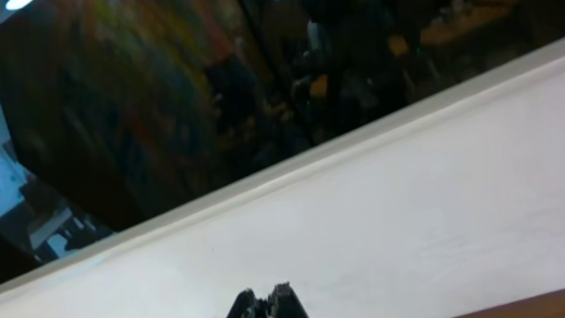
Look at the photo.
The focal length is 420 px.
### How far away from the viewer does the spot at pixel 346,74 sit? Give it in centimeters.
67.7 cm

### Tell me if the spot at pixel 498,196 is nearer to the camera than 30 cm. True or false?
false

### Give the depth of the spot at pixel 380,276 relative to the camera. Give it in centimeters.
72.0 cm

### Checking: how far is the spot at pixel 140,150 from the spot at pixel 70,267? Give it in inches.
11.5 in

